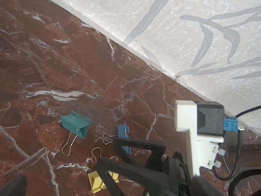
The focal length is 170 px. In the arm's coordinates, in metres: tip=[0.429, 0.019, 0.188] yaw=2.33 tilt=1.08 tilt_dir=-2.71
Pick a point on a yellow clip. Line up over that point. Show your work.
Yellow clip: pixel (95, 183)
Going straight down, the gripper lands at: (39, 190)
Error right in the picture: about 0.079 m
Error up in the picture: about 0.011 m
Picture right, in the arm's axes = (cos(yaw), sin(yaw)) = (cos(2.33), sin(2.33)) = (-0.688, 0.725)
Picture up, in the arm's axes = (-sin(yaw), cos(yaw)) = (-0.725, -0.688)
Move = error right * picture right + error up * picture up = 0.079 * (-0.688, 0.725) + 0.011 * (-0.725, -0.688) = (-0.062, 0.050) m
Target = tip + move = (0.429, 0.019) + (-0.062, 0.050) = (0.367, 0.069) m
Distance to move = sqrt((-0.062)^2 + 0.050^2) = 0.080 m
Lined up before the move (within 0.02 m)? 0.080 >= 0.02, so no
